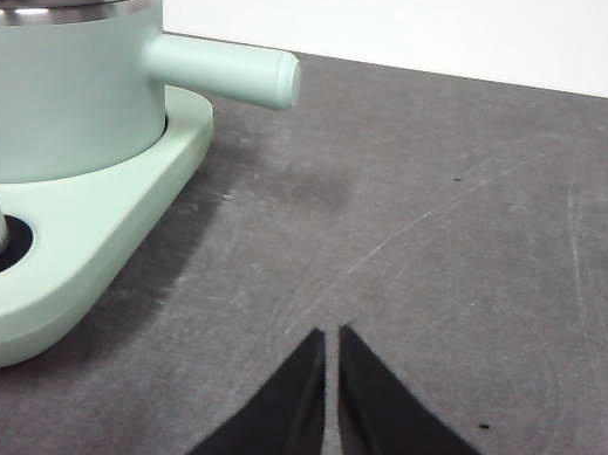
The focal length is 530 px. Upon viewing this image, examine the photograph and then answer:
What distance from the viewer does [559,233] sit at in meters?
0.389

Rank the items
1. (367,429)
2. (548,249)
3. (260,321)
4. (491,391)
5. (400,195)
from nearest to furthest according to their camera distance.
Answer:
(367,429) → (491,391) → (260,321) → (548,249) → (400,195)

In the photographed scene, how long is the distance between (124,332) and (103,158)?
0.095 m

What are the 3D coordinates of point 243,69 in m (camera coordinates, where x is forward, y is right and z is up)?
(0.282, -0.032, 0.084)

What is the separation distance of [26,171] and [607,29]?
650 millimetres

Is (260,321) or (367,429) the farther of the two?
(260,321)

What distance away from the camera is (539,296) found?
0.327m

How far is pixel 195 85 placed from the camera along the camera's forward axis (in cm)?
29.4

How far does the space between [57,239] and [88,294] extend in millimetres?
29

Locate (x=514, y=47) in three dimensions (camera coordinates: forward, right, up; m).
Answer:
(0.653, 0.266, 0.228)

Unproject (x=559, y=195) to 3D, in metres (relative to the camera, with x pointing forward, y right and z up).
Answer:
(0.439, 0.216, 0.027)

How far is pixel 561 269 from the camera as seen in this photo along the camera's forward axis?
13.87 inches

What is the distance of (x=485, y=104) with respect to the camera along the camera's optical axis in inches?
23.81

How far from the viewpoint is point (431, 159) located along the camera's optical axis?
47.3 centimetres

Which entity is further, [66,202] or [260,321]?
[260,321]

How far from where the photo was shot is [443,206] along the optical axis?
40.7cm

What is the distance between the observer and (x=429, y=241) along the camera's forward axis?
0.366 m

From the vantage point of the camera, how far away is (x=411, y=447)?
7.4 centimetres

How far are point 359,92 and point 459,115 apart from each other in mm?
115

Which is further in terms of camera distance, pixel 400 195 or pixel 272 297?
pixel 400 195

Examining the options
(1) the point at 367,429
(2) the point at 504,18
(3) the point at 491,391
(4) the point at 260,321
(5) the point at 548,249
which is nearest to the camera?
(1) the point at 367,429

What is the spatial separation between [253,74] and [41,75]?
0.329 feet

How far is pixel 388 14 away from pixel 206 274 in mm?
484
